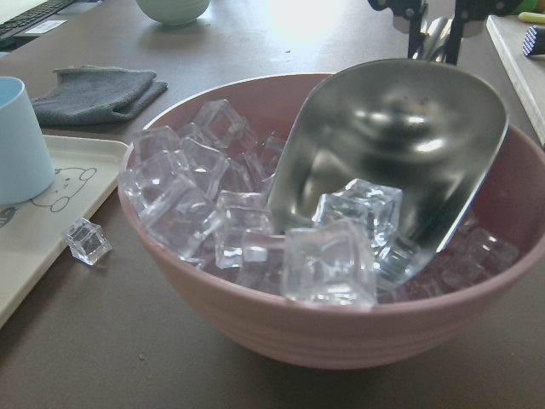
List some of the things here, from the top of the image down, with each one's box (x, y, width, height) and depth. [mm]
white cutting board: [487, 16, 58, 129]; 422 mm
gray cloth: [32, 66, 135, 60]; 471 mm
pink bowl: [119, 74, 426, 295]; 193 mm
light blue cup: [0, 77, 54, 127]; 322 mm
clear plastic ice cube: [132, 126, 48, 40]; 200 mm
white tray: [0, 135, 127, 192]; 365 mm
clear plastic ice cube: [118, 152, 71, 66]; 180 mm
clear plastic ice cube: [145, 177, 77, 84]; 185 mm
clear plastic ice cube: [62, 218, 50, 48]; 272 mm
clear plastic ice cube: [281, 219, 95, 86]; 136 mm

